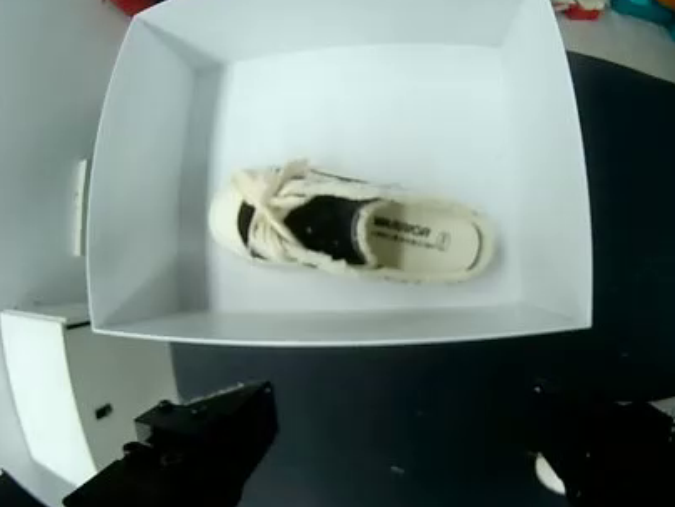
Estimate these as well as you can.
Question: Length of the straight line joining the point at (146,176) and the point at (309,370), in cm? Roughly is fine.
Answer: 26 cm

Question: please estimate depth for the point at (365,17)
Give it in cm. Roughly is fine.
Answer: 30 cm

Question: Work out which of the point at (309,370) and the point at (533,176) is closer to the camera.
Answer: the point at (533,176)

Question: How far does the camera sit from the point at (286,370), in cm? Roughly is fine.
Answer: 35 cm

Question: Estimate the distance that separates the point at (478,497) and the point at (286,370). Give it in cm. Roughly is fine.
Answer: 27 cm

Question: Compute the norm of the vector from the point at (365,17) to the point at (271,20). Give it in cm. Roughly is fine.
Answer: 9 cm

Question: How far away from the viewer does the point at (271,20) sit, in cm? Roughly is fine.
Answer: 30 cm

